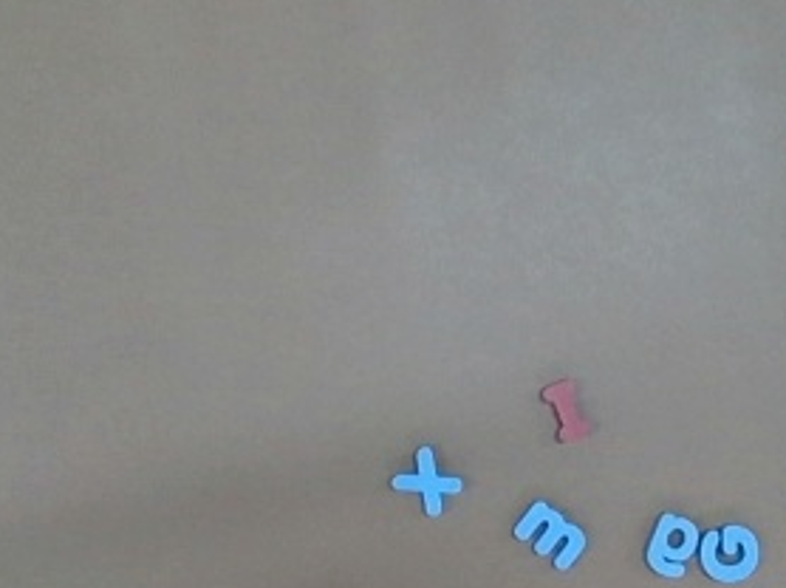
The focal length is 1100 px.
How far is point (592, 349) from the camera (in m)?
0.584
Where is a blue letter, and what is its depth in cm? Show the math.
Position in the image: (547, 524)
Edges: (523, 514), (578, 554)
Span in pixels = √((578 - 523)² + (554 - 514)²) = 68 px
Actual span ≈ 3.7 cm
Distance = focal length · actual span / span in pixels = 1100 · 3.7 / 68 = 59.9 cm
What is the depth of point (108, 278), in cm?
58.3
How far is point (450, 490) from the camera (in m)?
0.593
